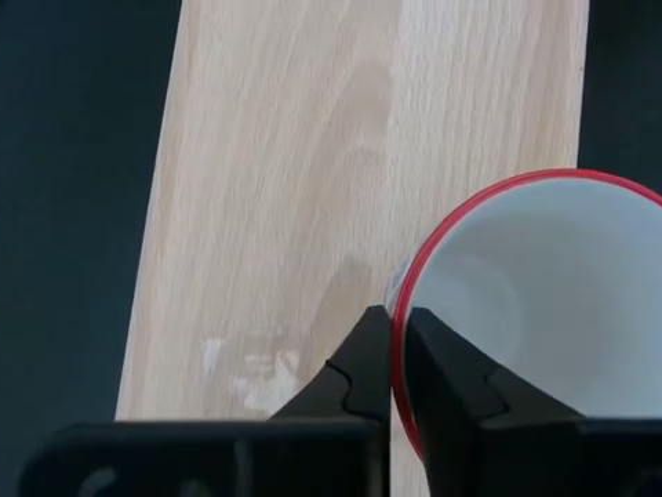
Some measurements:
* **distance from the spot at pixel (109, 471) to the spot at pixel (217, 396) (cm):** 17.2
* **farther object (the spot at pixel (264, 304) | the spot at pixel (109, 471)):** spot at pixel (264, 304)
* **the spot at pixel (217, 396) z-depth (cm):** 20.0
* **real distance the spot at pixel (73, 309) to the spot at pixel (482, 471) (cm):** 24.2
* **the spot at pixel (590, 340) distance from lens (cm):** 12.6
